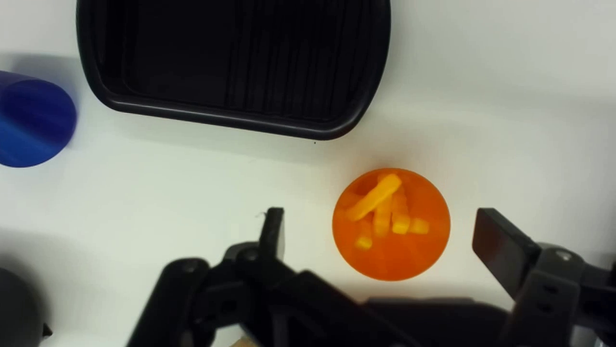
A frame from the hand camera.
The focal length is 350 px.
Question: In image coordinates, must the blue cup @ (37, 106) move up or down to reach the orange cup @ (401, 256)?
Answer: down

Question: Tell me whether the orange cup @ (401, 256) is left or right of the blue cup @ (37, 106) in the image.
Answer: right

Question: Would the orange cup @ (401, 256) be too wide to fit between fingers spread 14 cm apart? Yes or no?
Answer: No.

